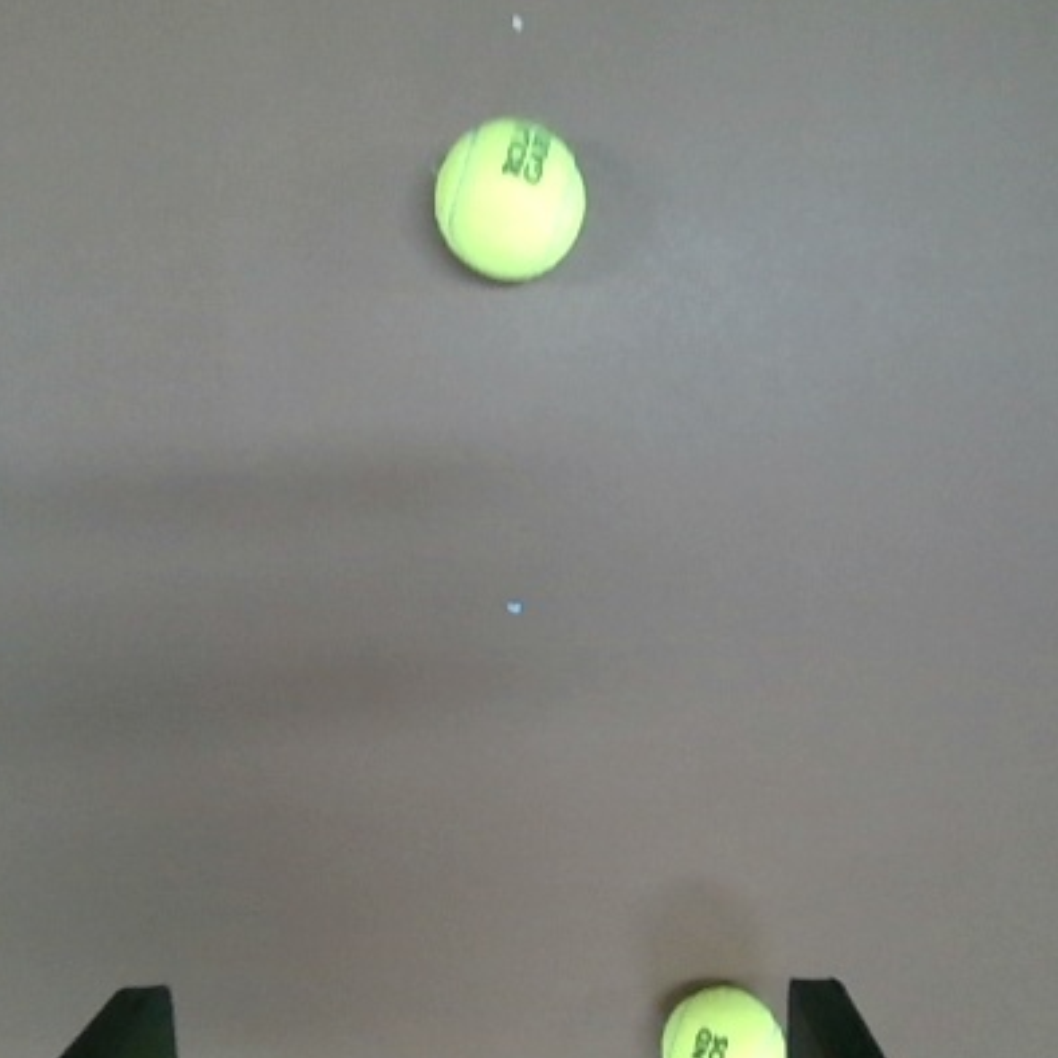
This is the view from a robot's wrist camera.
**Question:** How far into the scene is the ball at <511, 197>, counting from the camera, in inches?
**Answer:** ~17.8 inches

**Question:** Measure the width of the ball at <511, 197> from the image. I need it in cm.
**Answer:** ~6.6 centimetres

